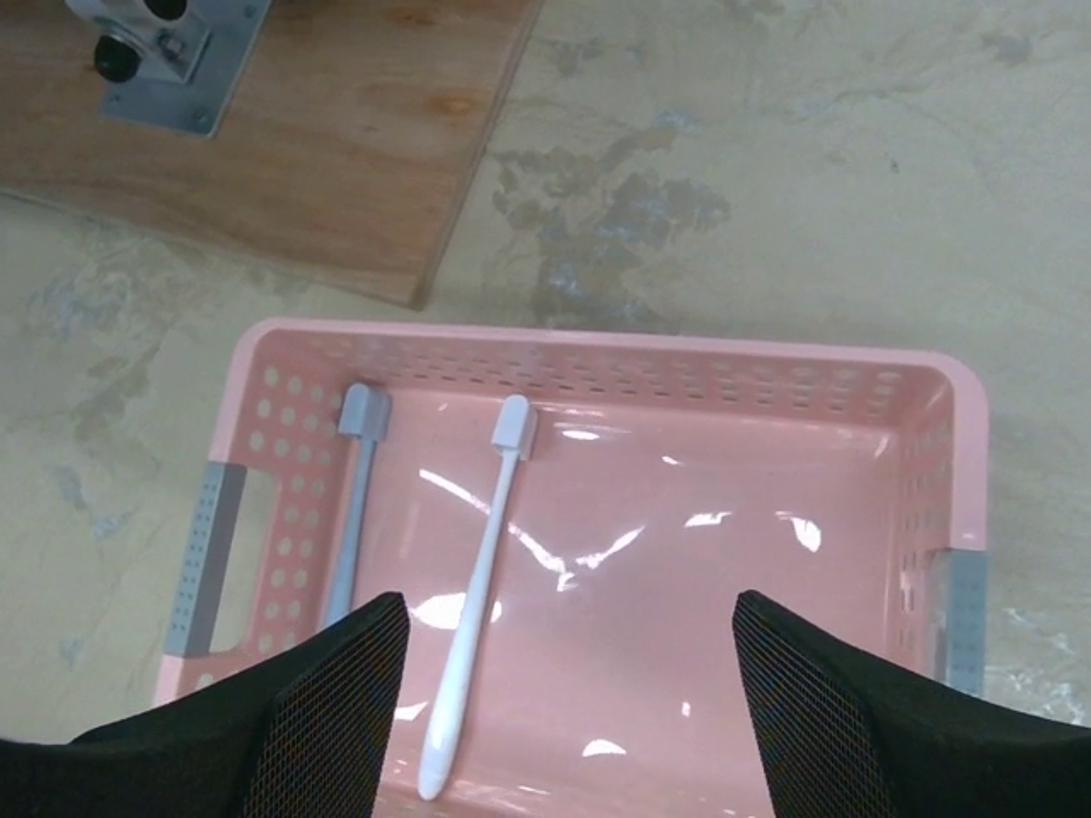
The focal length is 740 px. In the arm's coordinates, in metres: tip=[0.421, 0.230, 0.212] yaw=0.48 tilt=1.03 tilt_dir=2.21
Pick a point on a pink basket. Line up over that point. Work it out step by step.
Pink basket: pixel (767, 467)
Spot straight below the gripper: (688, 611)
Gap right in the picture ≈ 0.039 m
Gap up in the picture ≈ 0.062 m
Picture right, in the arm's axes = (cos(yaw), sin(yaw)) = (cos(0.48), sin(0.48)) = (0.887, 0.462)
Picture up, in the arm's axes = (-sin(yaw), cos(yaw)) = (-0.462, 0.887)
Move = gap right × picture right + gap up × picture up = 0.039 × (0.887, 0.462) + 0.062 × (-0.462, 0.887) = (0.006, 0.073) m
Goal = tip + move = (0.421, 0.230) + (0.006, 0.073) = (0.427, 0.303) m
Length of the move = √(0.006² + 0.073²) = 0.073 m
Lined up before moving (within 0.02 m)? 0.073 ≥ 0.02, so no
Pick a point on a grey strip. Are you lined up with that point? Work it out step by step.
Grey strip: pixel (215, 515)
Spot straight below the gripper: (688, 611)
Gap right in the picture ≈ -0.183 m
Gap up in the picture ≈ 0.040 m
Picture right, in the arm's axes = (cos(yaw), sin(yaw)) = (cos(0.48), sin(0.48)) = (0.887, 0.462)
Picture up, in the arm's axes = (-sin(yaw), cos(yaw)) = (-0.462, 0.887)
Move = gap right × picture right + gap up × picture up = -0.183 × (0.887, 0.462) + 0.040 × (-0.462, 0.887) = (-0.181, -0.049) m
Goal = tip + move = (0.421, 0.230) + (-0.181, -0.049) = (0.240, 0.181) m
Length of the move = √((-0.181)² + (-0.049)²) = 0.188 m
Lined up (within 0.02 m)? 0.188 ≥ 0.02, so no
